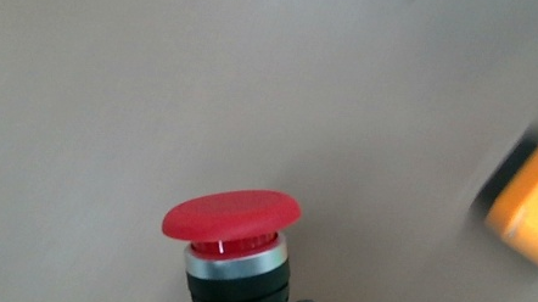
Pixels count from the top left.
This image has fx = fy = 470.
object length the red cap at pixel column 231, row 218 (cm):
4
